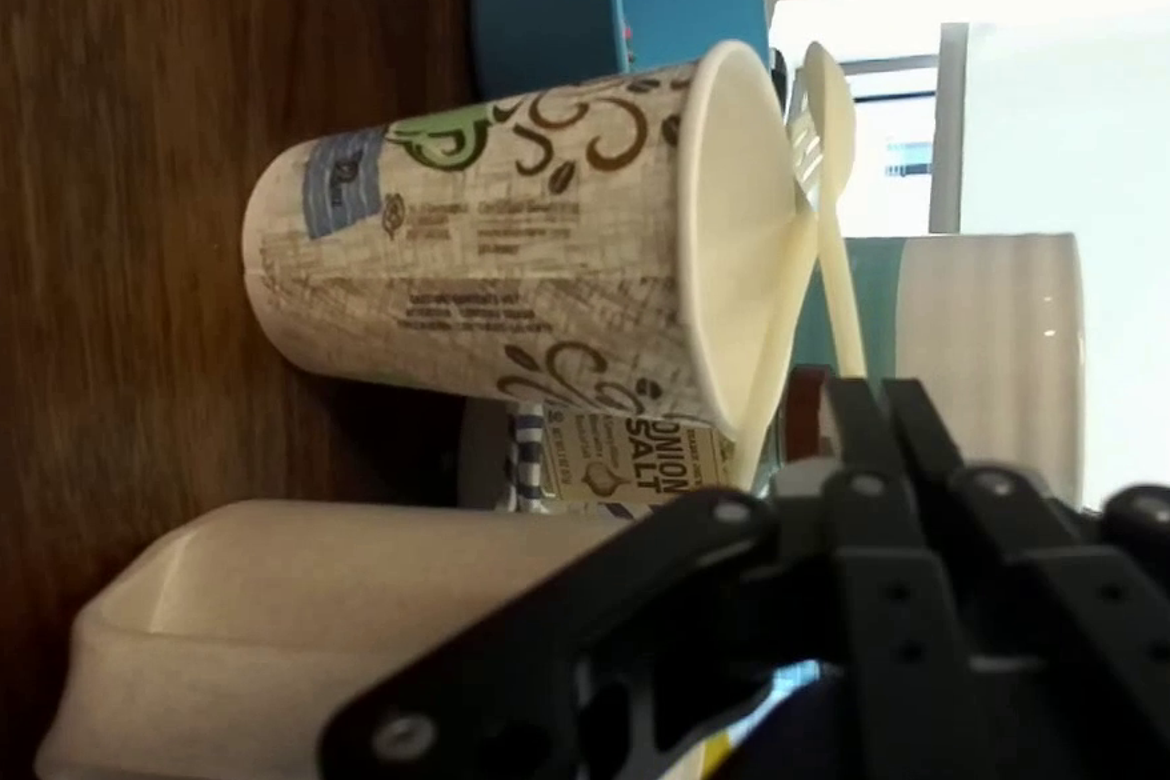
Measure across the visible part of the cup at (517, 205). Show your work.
Actual size ≈ 12.7 cm
Endpoints: (268, 168), (783, 246)
Size in pixels = √((783 − 268)² + (246 − 168)²) = 521 px
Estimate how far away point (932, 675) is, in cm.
8.5
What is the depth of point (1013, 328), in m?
0.385
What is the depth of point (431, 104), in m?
0.307
